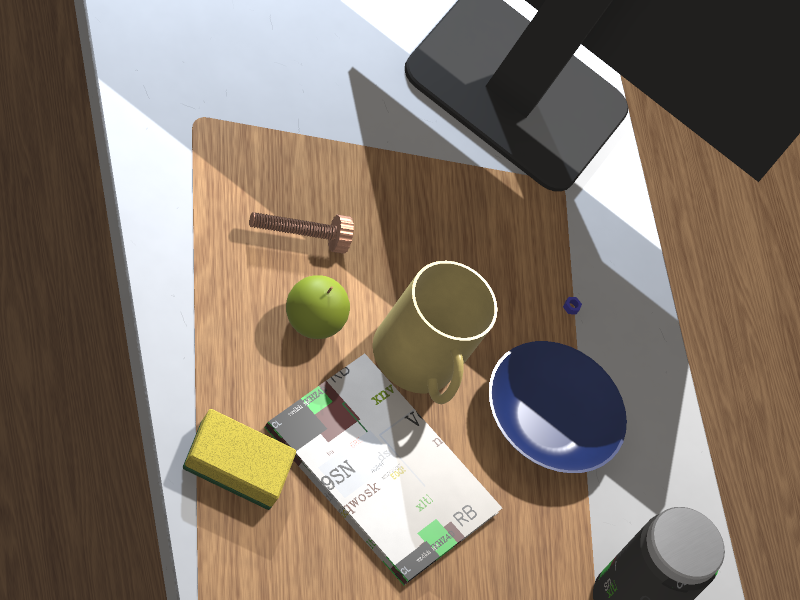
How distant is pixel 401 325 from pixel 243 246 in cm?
19.0

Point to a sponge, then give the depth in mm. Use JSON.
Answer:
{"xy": [239, 459], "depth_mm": 3488}

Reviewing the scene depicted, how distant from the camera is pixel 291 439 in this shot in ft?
11.619

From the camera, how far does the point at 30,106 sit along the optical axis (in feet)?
14.679

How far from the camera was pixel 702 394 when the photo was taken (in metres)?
4.634

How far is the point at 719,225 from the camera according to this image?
478.7 centimetres

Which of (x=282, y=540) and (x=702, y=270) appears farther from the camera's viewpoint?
(x=702, y=270)

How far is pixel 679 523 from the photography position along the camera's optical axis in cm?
350.0

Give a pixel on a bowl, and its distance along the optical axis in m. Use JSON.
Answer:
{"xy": [557, 407], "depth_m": 3.688}

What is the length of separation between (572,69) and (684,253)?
2.837 feet

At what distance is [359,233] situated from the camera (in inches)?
146.17

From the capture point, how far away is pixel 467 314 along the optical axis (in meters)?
3.641

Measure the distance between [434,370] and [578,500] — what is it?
0.200 metres

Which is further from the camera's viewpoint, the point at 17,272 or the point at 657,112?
the point at 657,112

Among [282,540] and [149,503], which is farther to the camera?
[149,503]

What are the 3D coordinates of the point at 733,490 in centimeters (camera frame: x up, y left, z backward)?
(-24.0, -42.0, -457.4)

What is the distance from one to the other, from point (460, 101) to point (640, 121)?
40.30 inches

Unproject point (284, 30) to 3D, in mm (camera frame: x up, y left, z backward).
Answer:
(283, 121, -3812)

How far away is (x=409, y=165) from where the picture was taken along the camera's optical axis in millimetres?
3781
